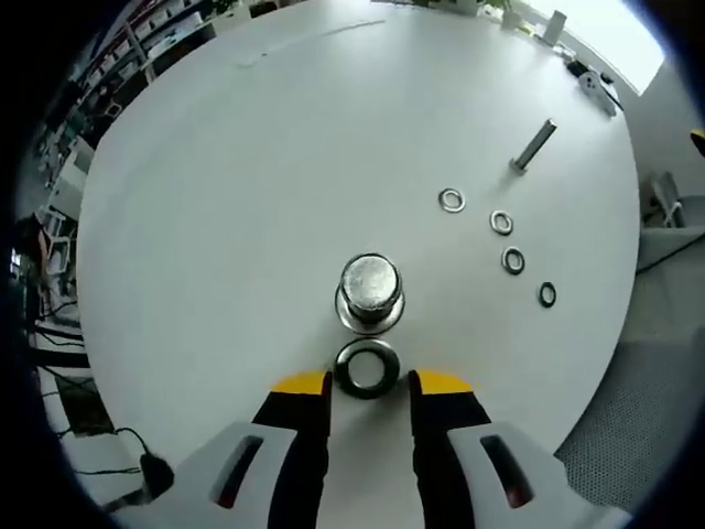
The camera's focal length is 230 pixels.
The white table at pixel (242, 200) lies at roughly 15.3 cm from the camera.
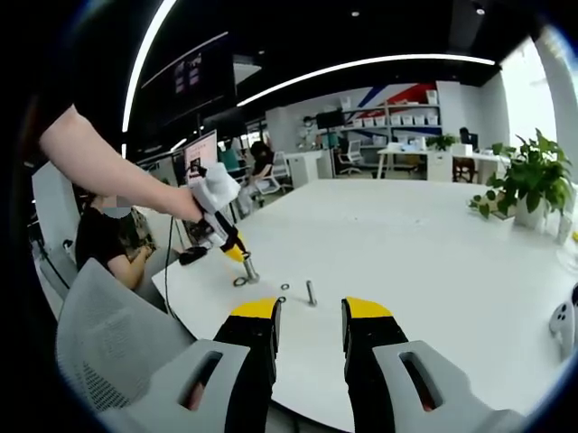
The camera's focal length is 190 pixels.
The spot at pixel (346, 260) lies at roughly 45.7 cm from the camera.
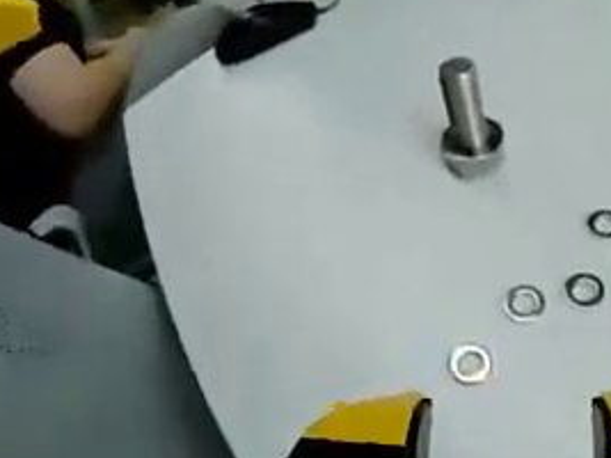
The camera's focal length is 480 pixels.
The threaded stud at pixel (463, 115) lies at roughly 23.5 cm from the camera.
